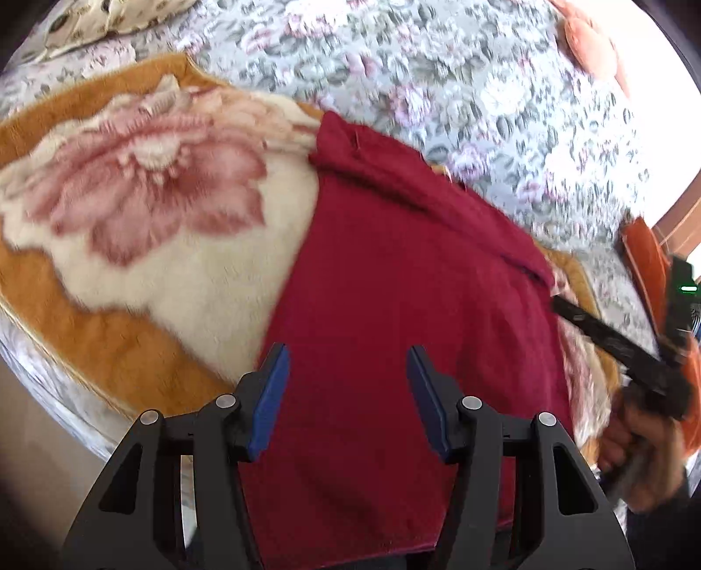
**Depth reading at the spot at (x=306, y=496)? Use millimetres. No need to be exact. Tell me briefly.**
The spot at (x=306, y=496) sits about 104 mm away.

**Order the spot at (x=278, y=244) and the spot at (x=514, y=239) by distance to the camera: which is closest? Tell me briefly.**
The spot at (x=278, y=244), it seems.

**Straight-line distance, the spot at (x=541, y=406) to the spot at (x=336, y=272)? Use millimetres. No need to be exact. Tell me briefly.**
roughly 239 mm

